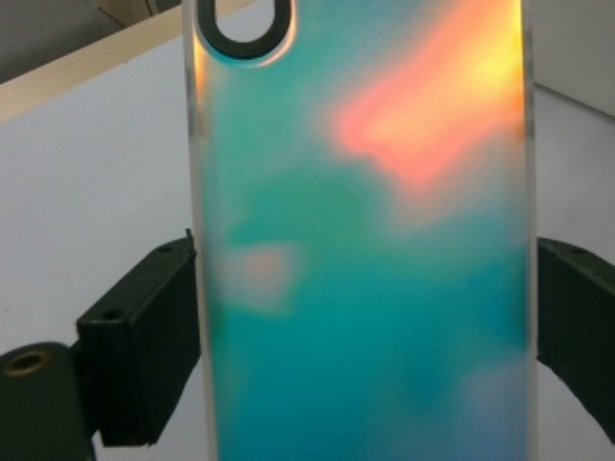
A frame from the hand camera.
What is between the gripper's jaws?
A translucent, multicolored phone case

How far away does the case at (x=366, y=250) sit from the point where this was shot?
7.6 centimeters.

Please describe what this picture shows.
A shiny, translucent panel in teal, blue, orange and yellow, with a dark-rimmed rounded cutout near the top, is held upright between two black gripper jaws above a pale surface.

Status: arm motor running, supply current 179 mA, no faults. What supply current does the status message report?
179 mA

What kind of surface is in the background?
A plain, pale grey-white surface

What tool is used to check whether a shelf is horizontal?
A spirit level

